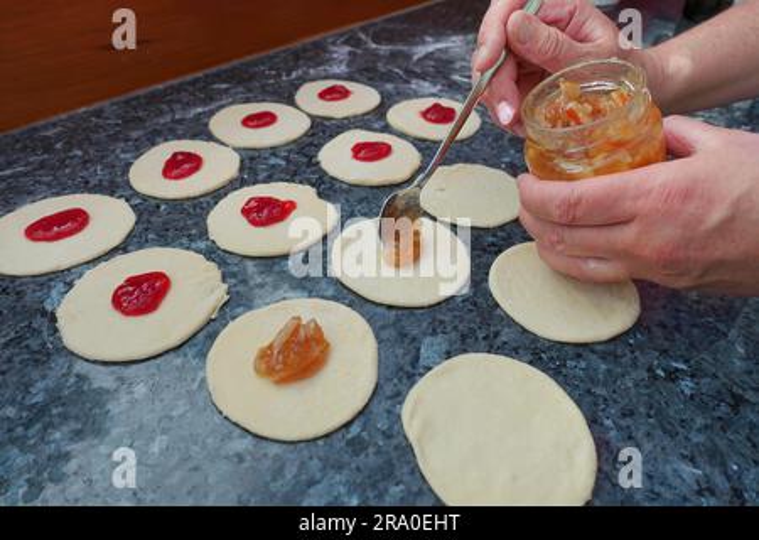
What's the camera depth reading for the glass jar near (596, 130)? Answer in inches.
15.8 inches

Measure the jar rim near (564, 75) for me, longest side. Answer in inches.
2.7 inches

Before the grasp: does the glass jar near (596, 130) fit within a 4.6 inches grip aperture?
yes

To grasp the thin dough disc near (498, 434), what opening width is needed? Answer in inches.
4.1 inches

